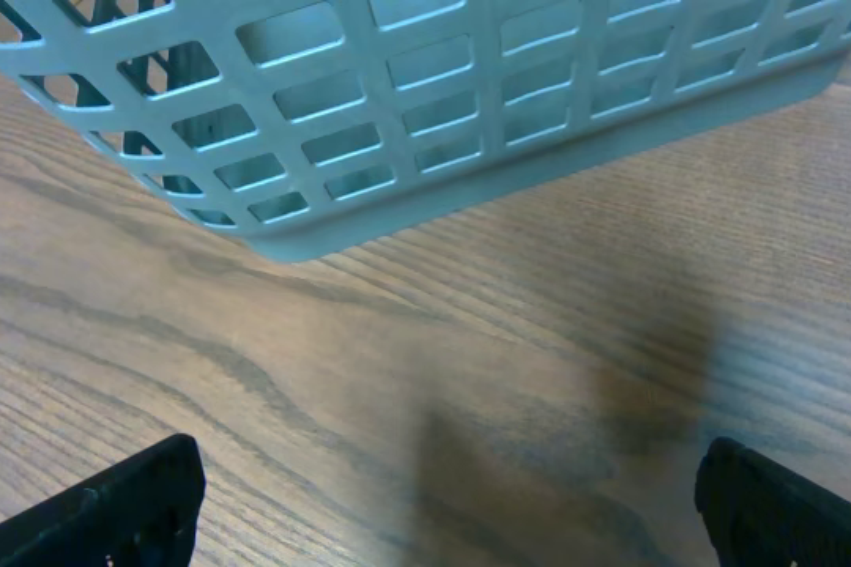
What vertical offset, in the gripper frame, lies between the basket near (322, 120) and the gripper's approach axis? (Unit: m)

Up 0.048 m.

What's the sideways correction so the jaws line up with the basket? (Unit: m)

Left 0.039 m.

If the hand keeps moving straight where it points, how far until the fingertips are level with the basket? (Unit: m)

~0.097 m.

